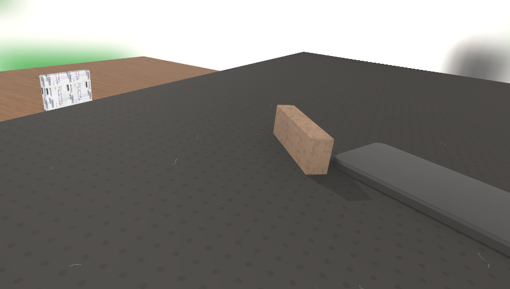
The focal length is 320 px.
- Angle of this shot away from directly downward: 68 degrees
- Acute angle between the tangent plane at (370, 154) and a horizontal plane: 0 degrees
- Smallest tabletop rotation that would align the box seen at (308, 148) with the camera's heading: 16 degrees
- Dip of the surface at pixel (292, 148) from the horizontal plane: 90 degrees
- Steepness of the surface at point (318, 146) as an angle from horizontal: 90 degrees
